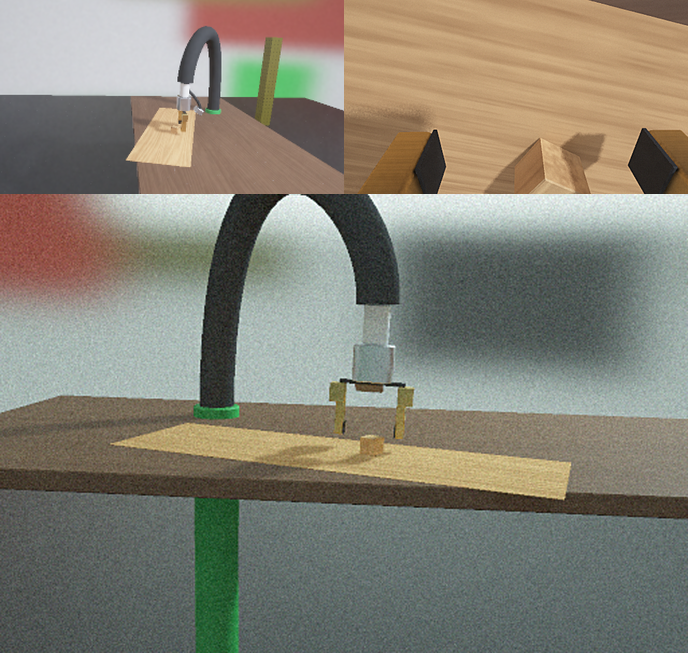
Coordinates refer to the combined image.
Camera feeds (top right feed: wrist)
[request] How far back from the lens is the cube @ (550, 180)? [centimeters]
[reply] 9.4 cm
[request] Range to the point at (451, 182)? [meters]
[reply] 0.137 m
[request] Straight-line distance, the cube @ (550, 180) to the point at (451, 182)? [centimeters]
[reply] 7.2 cm
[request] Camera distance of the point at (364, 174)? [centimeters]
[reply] 13.5 cm
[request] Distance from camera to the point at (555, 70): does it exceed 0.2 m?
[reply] no
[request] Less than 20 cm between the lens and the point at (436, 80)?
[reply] yes
